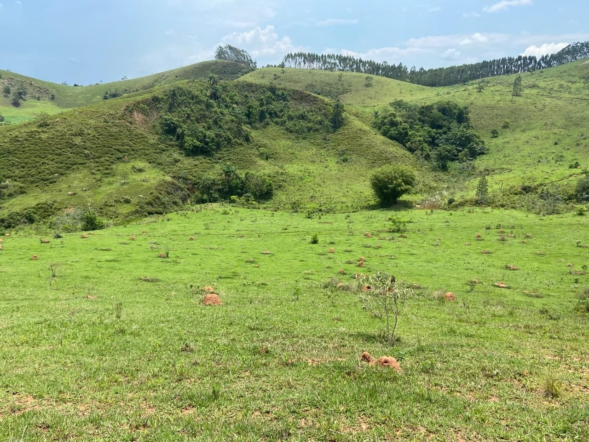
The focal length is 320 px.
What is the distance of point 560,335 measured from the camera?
45.6 ft

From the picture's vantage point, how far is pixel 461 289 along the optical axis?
77.6 feet

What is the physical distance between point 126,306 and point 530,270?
1282 inches

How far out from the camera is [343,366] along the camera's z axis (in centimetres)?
1003

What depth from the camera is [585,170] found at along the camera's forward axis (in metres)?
67.8

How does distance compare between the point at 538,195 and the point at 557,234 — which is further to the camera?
the point at 538,195

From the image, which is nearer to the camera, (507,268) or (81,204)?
(507,268)

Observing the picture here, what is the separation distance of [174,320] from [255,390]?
7593 mm

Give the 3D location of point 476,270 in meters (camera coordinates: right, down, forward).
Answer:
(16.73, 4.59, 29.16)

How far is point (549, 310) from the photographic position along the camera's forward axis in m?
18.8

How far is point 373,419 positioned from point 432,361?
14.8 ft

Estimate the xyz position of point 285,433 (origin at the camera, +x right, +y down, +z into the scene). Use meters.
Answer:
(-0.20, 4.51, 6.74)

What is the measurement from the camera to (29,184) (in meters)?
65.4

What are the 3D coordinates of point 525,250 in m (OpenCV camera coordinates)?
(25.63, 3.24, 35.22)

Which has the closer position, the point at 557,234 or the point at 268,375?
the point at 268,375

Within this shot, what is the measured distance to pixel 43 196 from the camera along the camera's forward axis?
202 feet

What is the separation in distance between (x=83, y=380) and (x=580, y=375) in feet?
48.4

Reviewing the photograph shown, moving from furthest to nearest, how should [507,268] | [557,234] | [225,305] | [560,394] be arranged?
[557,234], [507,268], [225,305], [560,394]

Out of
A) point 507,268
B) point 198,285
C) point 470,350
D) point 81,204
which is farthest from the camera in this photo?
point 81,204

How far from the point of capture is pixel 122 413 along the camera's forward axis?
24.3 ft

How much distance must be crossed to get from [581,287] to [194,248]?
3572 cm

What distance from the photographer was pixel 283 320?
1520cm

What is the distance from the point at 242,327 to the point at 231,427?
716 cm
